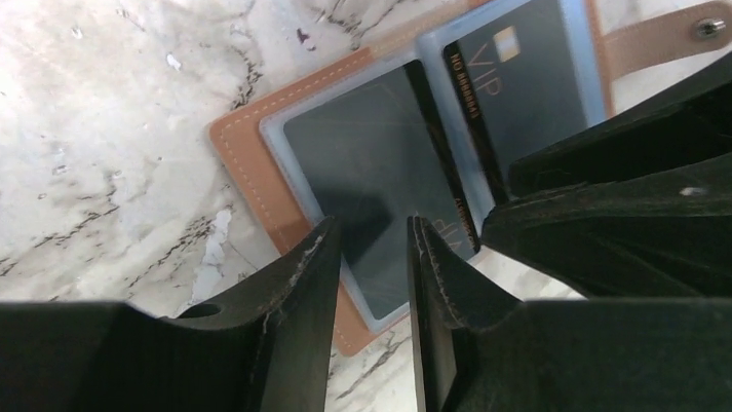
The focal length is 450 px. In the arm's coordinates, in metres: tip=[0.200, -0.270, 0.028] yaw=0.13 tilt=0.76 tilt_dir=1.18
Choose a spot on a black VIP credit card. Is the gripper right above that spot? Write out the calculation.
Black VIP credit card: pixel (509, 63)
Going straight down, the gripper lands at: (357, 212)
Gap right in the image ≈ 0.062 m
Gap up in the image ≈ 0.053 m
Image right, in the arm's axes = (cos(yaw), sin(yaw)) = (cos(0.13), sin(0.13)) = (0.992, 0.130)
Image up, in the arm's axes = (-sin(yaw), cos(yaw)) = (-0.130, 0.992)
Move = gap right × image right + gap up × image up = 0.062 × (0.992, 0.130) + 0.053 × (-0.130, 0.992) = (0.055, 0.061) m
New position = tip + move = (0.200, -0.270) + (0.055, 0.061) = (0.255, -0.209) m
Distance to move = √(0.055² + 0.061²) = 0.082 m
Lined up (within 0.02 m)? 0.082 ≥ 0.02, so no
